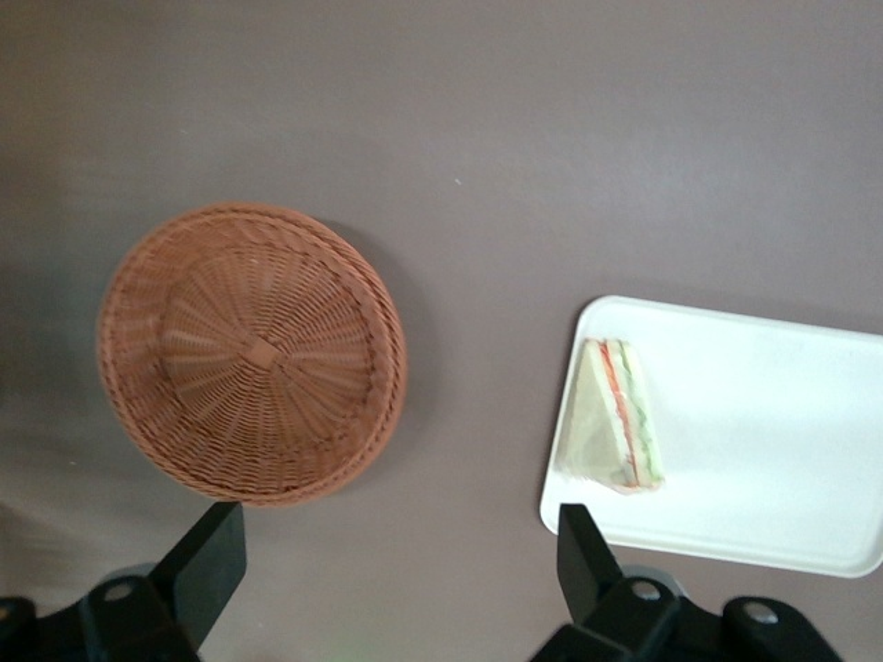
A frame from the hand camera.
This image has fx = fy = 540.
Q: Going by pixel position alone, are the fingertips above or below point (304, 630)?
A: Above.
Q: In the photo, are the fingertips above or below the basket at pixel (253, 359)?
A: Below.
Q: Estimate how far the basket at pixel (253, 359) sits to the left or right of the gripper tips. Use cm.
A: Left by 17.9cm.
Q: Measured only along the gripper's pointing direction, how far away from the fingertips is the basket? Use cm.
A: About 37.6cm.
